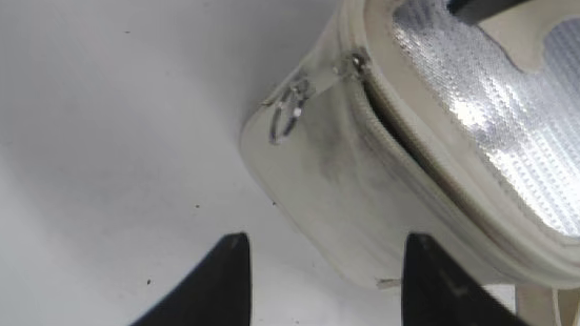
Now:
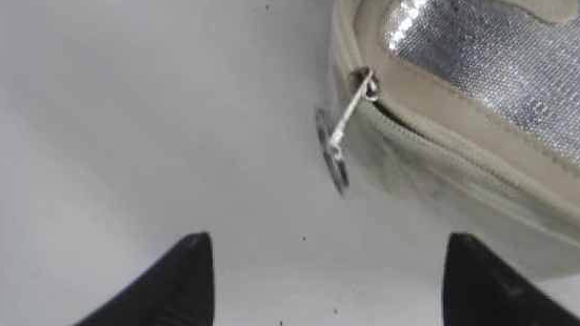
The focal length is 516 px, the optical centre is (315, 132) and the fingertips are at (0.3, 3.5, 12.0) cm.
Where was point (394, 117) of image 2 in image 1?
[376, 102]
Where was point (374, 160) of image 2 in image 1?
[326, 139]
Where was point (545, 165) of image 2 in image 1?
[492, 186]
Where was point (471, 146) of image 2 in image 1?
[439, 149]
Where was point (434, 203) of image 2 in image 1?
[371, 193]
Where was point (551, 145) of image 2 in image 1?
[500, 169]
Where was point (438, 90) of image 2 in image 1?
[424, 91]
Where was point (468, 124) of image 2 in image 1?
[442, 130]
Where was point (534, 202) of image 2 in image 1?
[476, 215]
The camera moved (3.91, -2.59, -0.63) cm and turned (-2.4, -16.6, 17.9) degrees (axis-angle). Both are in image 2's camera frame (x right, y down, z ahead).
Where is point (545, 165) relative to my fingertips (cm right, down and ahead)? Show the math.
In image 1: (492, 186)
Lens distortion: small
Corrected for the turn = (492, 186) rotated by (2.4, 16.6, -17.9) degrees = (687, 79)
Shift in x = 687 - 545 = 142 px
Pixels from centre = 687 - 315 = 372 px
Depth = (focal length * move right - pixels from centre * move ahead) / shift = (516 * 3.91 - 372 * (-0.63)) / 142 = (2017.56 - (-234.36)) / 142 = 2251.92 / 142 = 15.9 cm
Right of the camera = (x - centre x) * depth / focal length = (545 - 315) * 15.9 / 516 = 7.1 cm
Down from the camera = (y - centre y) * depth / focal length = (165 - 132) * 15.9 / 516 = 1.0 cm
Offset = (right, down, depth) - fingertips = (7.1, 1.0, 15.9) - (0.3, 3.5, 12.0) = (6.8, -2.5, 3.9) cm
Between the fingers? no
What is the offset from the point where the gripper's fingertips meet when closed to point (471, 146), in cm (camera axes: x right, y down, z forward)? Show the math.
In image 1: (439, 149)
Lens distortion: small
Corrected for the turn = (439, 149) rotated by (2.4, 16.6, -17.9) degrees = (607, 59)
Shift in x = 607 - 471 = 136 px
Pixels from centre = 607 - 315 = 292 px
Depth = (focal length * move right - pixels from centre * move ahead) / shift = (516 * 3.91 - 292 * (-0.63)) / 136 = (2017.56 - (-183.96)) / 136 = 2201.52 / 136 = 16.2 cm
Right of the camera = (x - centre x) * depth / focal length = (471 - 315) * 16.2 / 516 = 4.9 cm
Down from the camera = (y - centre y) * depth / focal length = (146 - 132) * 16.2 / 516 = 0.4 cm
Offset = (right, down, depth) - fingertips = (4.9, 0.4, 16.2) - (0.3, 3.5, 12.0) = (4.6, -3.1, 4.2) cm
Between the fingers? no
